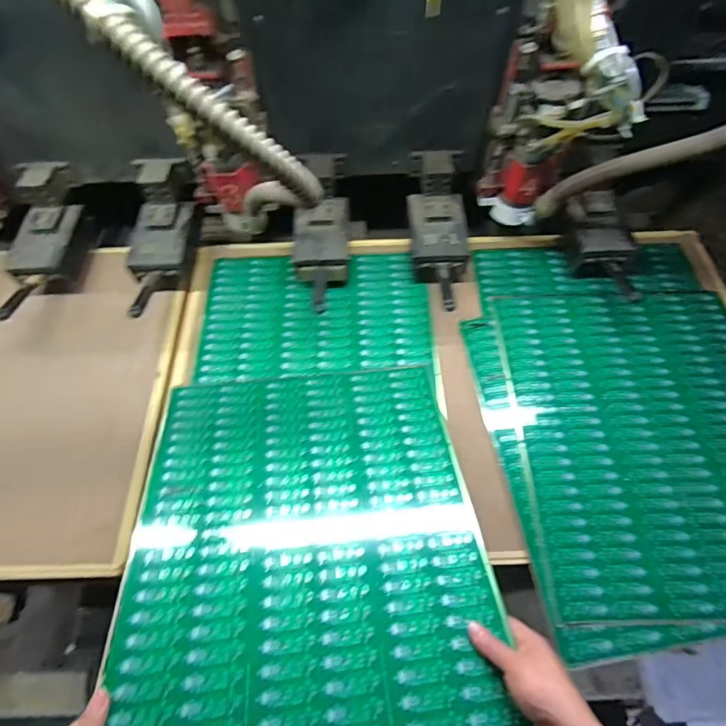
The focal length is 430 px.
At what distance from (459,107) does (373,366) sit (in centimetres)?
49.3

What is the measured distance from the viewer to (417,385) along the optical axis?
2.449ft

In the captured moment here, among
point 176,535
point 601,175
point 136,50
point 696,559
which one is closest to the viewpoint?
point 136,50

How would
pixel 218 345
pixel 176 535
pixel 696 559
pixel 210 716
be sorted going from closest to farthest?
pixel 210 716
pixel 176 535
pixel 696 559
pixel 218 345

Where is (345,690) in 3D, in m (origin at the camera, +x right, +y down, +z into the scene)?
(-0.019, 0.346, 0.456)

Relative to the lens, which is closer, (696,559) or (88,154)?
(696,559)

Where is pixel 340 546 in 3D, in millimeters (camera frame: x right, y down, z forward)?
(-29, 239, 562)

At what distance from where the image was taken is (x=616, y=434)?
0.70m

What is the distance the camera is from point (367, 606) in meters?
0.51

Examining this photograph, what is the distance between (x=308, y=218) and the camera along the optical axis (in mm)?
826

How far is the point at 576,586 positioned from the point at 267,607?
1.375 ft

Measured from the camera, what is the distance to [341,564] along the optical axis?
54.6cm

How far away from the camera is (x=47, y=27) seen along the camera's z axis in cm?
66.8

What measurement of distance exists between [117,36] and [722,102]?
1031mm

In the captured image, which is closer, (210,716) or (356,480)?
(210,716)

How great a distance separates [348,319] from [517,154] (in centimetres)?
42.0

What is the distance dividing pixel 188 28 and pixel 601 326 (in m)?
0.81

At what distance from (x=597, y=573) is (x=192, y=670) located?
0.53 meters

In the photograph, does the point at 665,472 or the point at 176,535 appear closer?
the point at 176,535

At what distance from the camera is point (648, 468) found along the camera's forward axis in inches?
26.53

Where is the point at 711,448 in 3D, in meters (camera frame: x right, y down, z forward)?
(0.557, 0.136, 0.691)

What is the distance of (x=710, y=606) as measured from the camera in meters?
0.59

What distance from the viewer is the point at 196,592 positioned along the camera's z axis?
0.51 m
